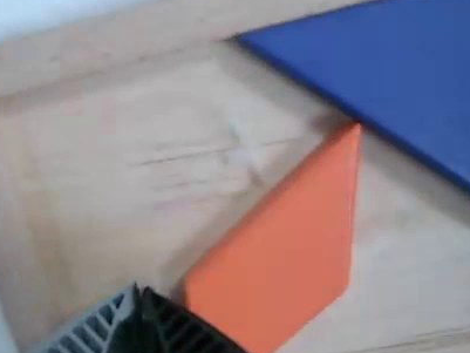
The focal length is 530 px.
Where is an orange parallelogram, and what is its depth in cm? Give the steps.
Location: (278, 258)
Edge pixels: (260, 202), (343, 292)
Size in the image = √((343 − 260)² + (292 − 202)²) = 122 px
Physical size ≈ 2.9 cm
Distance = focal length × physical size / size in the image = 530 × 2.9 / 122 = 12.6 cm
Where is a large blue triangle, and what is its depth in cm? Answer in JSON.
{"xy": [419, 82], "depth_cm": 10.3}
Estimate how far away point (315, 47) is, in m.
0.10
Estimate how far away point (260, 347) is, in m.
0.12
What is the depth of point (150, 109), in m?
0.11
